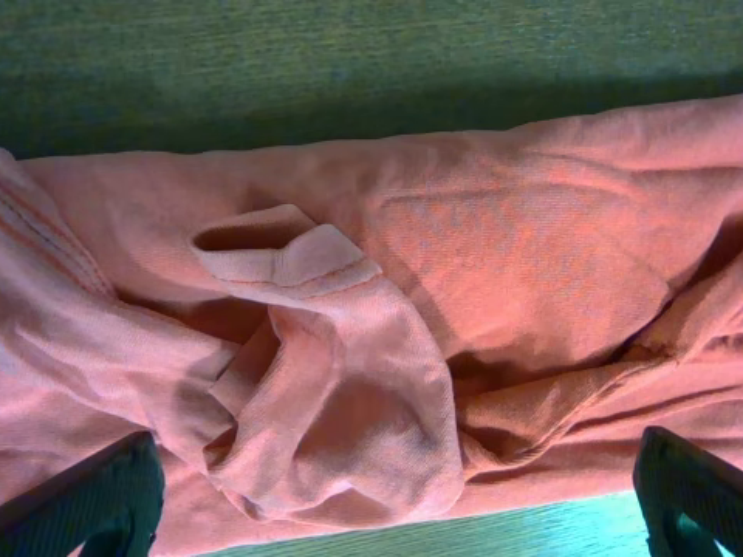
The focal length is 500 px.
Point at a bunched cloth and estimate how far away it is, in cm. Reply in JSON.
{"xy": [369, 310], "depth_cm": 13.7}
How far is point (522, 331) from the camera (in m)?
0.153
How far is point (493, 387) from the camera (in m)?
0.165
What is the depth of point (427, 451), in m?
0.150
